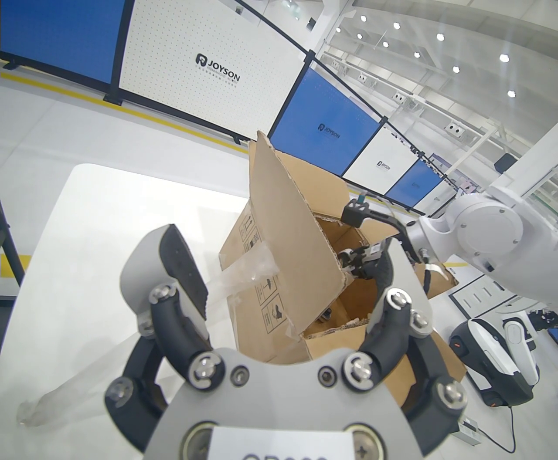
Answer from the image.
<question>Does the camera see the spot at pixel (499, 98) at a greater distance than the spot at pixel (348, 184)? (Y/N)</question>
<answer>Y</answer>
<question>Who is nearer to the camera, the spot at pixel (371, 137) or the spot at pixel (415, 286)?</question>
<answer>the spot at pixel (415, 286)</answer>
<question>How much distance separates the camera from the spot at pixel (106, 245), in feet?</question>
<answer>1 ft</answer>
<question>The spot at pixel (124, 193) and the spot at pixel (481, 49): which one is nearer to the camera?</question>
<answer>the spot at pixel (124, 193)</answer>
